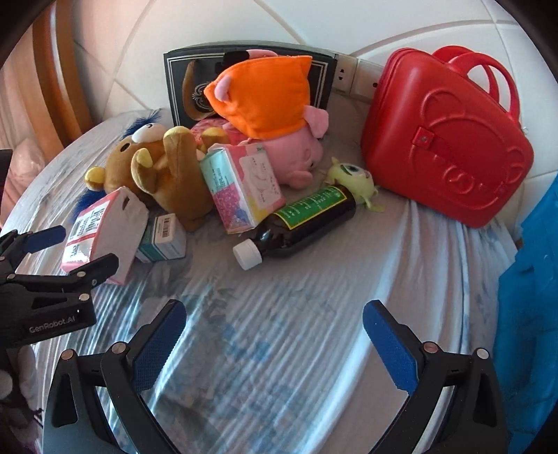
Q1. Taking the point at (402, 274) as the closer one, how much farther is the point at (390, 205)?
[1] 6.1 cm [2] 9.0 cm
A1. [1] 6.1 cm

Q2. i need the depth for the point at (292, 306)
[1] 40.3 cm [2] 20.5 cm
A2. [2] 20.5 cm

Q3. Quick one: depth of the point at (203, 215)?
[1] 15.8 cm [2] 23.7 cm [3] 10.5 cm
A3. [2] 23.7 cm

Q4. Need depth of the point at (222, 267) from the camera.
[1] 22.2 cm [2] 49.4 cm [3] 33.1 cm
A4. [1] 22.2 cm

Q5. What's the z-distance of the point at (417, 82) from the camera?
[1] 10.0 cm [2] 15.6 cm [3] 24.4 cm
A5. [2] 15.6 cm

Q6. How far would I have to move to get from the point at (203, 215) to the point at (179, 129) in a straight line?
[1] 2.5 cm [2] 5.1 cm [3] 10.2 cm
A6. [3] 10.2 cm

